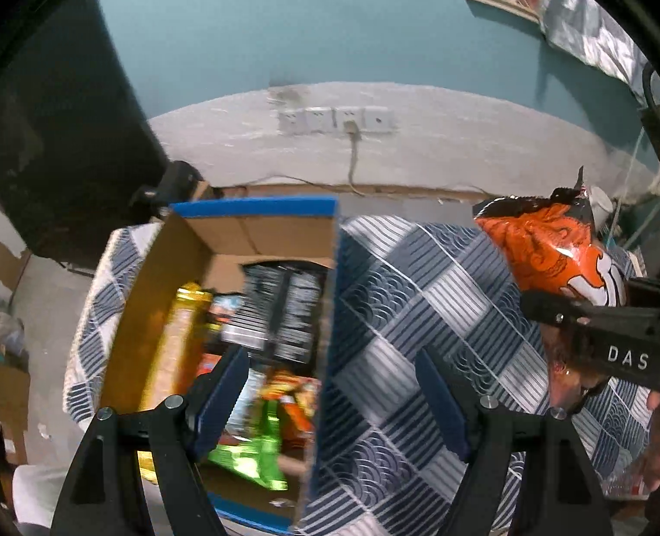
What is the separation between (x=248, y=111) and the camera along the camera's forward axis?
2.271 feet

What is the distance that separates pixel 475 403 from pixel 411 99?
76.5 centimetres

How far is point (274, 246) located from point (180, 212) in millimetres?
139

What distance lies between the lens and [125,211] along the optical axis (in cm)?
71.1

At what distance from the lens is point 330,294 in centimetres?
20.8

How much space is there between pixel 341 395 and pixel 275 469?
0.121 metres

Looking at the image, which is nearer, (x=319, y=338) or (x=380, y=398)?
(x=319, y=338)

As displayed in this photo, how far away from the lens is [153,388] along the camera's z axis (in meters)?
0.182

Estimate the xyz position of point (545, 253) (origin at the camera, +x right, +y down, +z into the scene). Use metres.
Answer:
(0.116, -0.009, 0.109)

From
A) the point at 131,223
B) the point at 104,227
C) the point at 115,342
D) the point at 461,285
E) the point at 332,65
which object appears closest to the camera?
the point at 115,342

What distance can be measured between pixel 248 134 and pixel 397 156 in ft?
1.607

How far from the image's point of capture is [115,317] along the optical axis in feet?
1.136

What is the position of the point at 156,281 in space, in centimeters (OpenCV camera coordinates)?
(-21.4, 1.5, 27.9)

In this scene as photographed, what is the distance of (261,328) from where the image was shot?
0.191 m

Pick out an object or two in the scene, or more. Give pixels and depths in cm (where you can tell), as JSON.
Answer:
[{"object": "blue-edged cardboard box", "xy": [327, 305], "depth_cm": 20.5}, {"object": "dark panel", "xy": [50, 114]}, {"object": "black pack", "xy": [280, 305], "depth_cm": 21.2}, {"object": "green pack", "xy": [254, 452], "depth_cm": 17.4}]

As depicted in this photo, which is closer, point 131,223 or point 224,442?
point 224,442

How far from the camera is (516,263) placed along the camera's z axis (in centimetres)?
12.8

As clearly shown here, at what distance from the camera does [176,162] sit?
0.843 m
